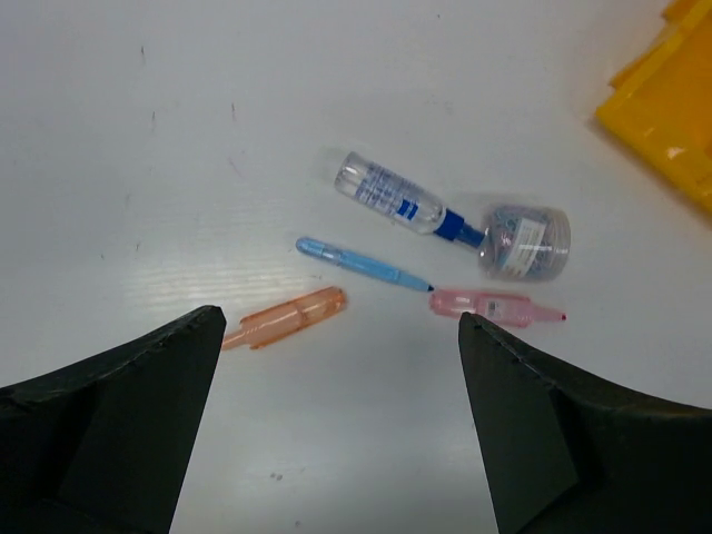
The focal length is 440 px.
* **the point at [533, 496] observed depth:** 87 millimetres
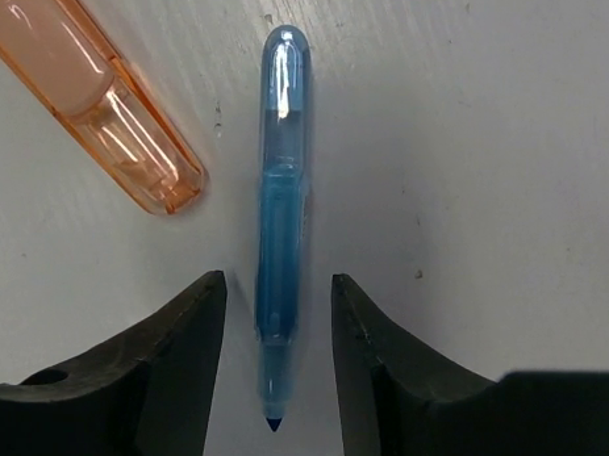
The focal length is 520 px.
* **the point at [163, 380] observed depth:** 85 millimetres
